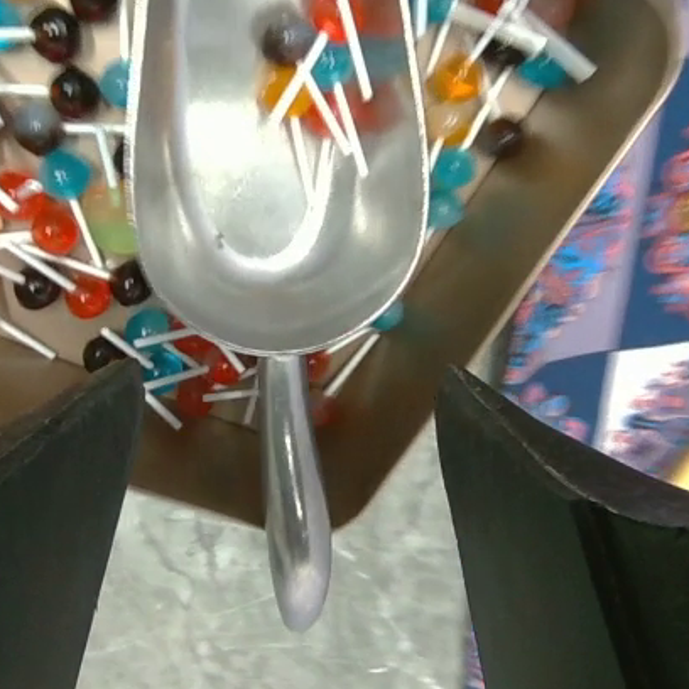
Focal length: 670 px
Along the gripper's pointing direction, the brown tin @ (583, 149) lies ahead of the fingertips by seven centimetres.
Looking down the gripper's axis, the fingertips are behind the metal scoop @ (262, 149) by eight centimetres.
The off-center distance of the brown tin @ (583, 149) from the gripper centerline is eight centimetres right.
